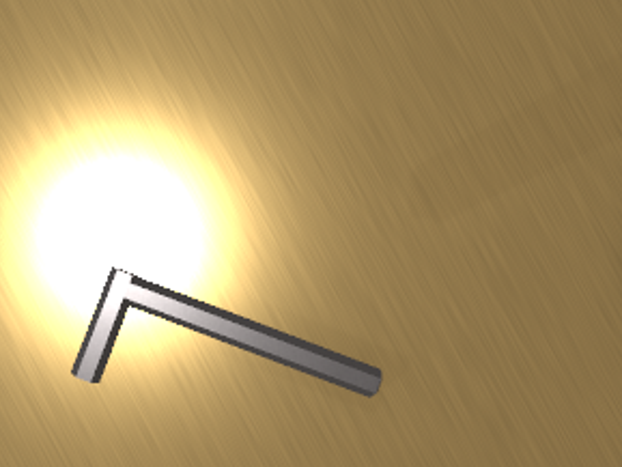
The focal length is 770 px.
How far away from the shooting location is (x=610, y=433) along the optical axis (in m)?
0.204

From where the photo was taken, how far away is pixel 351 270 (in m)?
0.194

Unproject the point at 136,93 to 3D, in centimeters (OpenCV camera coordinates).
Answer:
(-4.3, -3.5, 18.7)

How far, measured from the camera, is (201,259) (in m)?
0.189

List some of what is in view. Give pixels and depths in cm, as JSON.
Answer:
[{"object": "hex key", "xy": [211, 326], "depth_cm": 18.3}]

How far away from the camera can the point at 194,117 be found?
18.9 cm

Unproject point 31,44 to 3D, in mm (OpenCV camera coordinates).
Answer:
(-69, -47, 183)

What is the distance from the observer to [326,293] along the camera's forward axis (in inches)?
7.62

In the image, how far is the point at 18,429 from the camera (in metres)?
0.182

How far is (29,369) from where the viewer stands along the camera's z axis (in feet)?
0.599

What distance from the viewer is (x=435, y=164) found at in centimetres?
19.8
